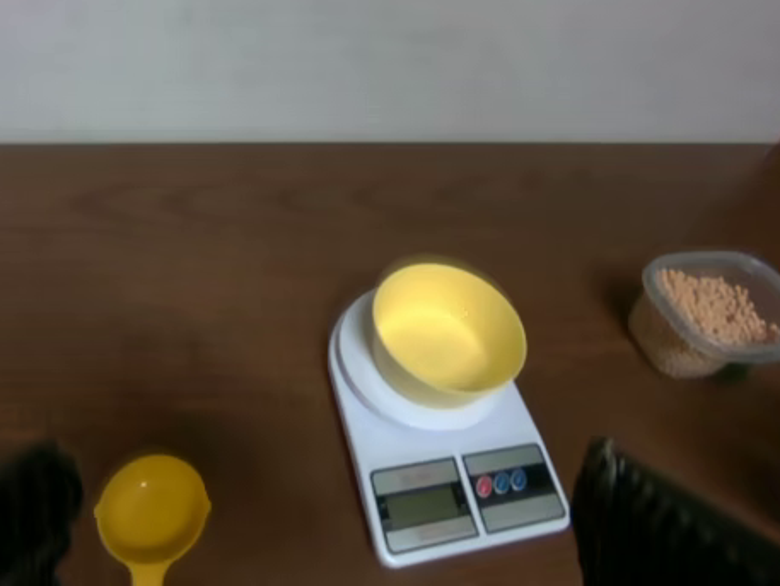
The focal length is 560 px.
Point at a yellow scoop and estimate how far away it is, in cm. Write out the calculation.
Position in the image: (151, 509)
Endpoints: (110, 482), (188, 547)
Size in the image = sqrt((188 - 110)^2 + (547 - 482)^2) = 102 px
Physical size: about 6.4 cm
Distance from the camera = focal length * physical size / size in the image = 560 * 6.4 / 102 = 35.1 cm
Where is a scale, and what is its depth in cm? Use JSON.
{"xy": [458, 482], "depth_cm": 39.9}
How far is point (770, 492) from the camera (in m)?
0.465
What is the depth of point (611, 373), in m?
0.522
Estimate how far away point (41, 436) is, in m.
0.386
